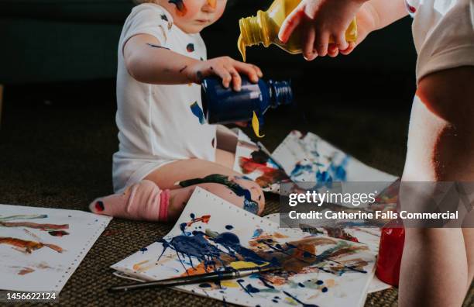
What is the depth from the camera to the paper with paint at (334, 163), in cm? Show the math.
Edge pixels: (281, 141), (379, 191)
Real size across the line of sight ≈ 20.5 cm
Apparent size = √((379 - 281)² + (191 - 141)²) = 110 px
Focal length ≈ 560 px
Distance from the camera = focal length × real size / apparent size = 560 × 20.5 / 110 = 104.4 cm
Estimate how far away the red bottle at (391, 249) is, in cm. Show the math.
Edge pixels: (396, 219), (387, 284)
Real size across the line of sight ≈ 7.8 cm
Apparent size = √((396 - 387)² + (284 - 219)²) = 66 px
Distance from the camera = focal length × real size / apparent size = 560 × 7.8 / 66 = 66.2 cm
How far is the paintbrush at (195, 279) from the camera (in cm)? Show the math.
Edge pixels: (110, 290), (275, 266)
Real size across the line of sight ≈ 18.8 cm
Apparent size = √((275 - 110)² + (290 - 266)²) = 167 px
Distance from the camera = focal length × real size / apparent size = 560 × 18.8 / 167 = 63.0 cm
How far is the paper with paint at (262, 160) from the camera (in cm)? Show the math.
Edge pixels: (232, 129), (288, 176)
Real size across the line of sight ≈ 13.1 cm
Apparent size = √((288 - 232)² + (176 - 129)²) = 73 px
Distance from the camera = focal length × real size / apparent size = 560 × 13.1 / 73 = 100.5 cm
